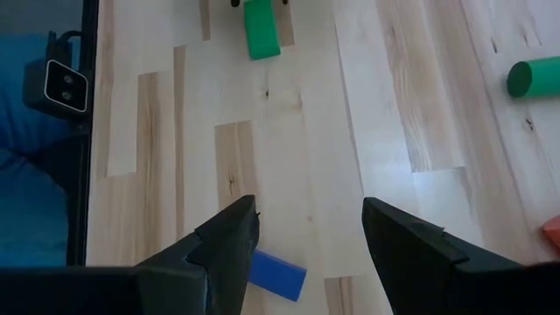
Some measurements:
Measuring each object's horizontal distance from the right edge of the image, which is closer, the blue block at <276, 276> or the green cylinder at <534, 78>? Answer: the green cylinder
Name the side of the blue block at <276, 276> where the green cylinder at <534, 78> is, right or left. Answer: right
